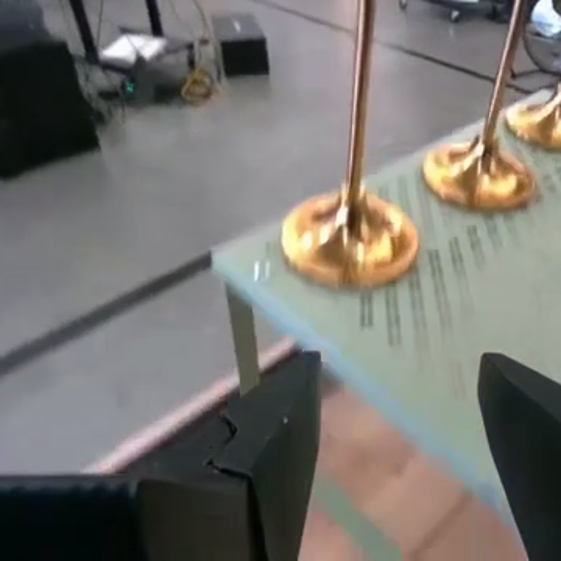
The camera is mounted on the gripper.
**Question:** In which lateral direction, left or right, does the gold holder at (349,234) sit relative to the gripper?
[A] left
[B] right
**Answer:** A

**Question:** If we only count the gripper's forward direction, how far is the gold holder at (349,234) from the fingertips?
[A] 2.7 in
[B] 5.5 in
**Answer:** B

